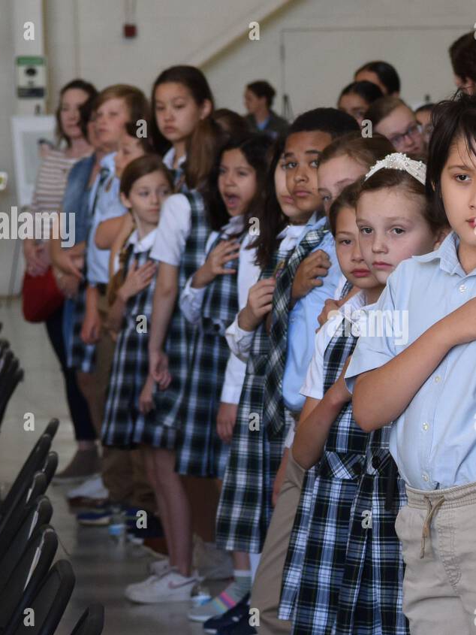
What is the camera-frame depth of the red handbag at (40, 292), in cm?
548.8
